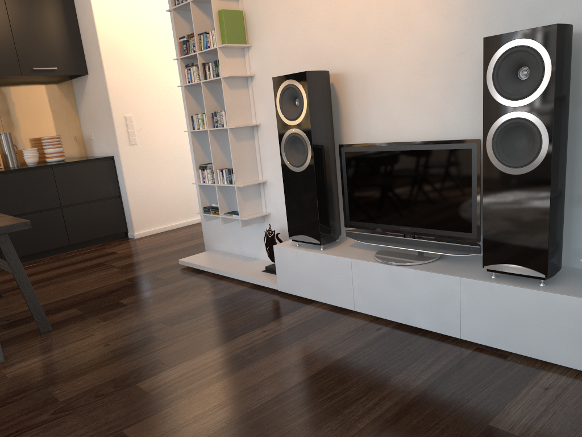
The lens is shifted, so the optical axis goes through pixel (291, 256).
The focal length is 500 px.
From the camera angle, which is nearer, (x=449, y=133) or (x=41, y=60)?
(x=449, y=133)

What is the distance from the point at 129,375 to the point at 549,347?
1.87 m

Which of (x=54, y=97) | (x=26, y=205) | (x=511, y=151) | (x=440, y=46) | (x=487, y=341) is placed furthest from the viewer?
(x=54, y=97)

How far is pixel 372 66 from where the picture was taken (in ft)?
9.02

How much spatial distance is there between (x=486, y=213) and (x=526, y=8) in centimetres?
88

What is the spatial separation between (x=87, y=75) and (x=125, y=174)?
3.63 ft

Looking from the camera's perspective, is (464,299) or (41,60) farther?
(41,60)

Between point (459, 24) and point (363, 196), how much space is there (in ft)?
3.12

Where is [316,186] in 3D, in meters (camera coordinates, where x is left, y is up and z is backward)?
(-0.15, 0.39, -2.84)

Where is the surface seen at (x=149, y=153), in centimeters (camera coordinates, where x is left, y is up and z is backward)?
(153, 111, -543)

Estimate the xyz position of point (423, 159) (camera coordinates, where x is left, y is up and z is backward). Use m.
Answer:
(-0.65, 0.47, -2.45)

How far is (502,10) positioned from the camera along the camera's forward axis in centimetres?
220

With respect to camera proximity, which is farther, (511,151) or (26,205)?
(26,205)

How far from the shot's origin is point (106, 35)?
496cm

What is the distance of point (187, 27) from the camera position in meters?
3.65

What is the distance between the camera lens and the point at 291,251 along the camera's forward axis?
309cm

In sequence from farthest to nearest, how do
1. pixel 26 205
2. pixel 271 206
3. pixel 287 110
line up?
pixel 26 205 > pixel 271 206 > pixel 287 110

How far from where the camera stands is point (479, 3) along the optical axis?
2264 millimetres

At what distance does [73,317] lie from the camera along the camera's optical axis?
3.24m

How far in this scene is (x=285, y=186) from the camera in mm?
3026

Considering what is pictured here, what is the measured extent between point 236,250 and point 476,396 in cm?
256

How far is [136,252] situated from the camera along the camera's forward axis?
482 centimetres

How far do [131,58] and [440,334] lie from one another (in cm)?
431
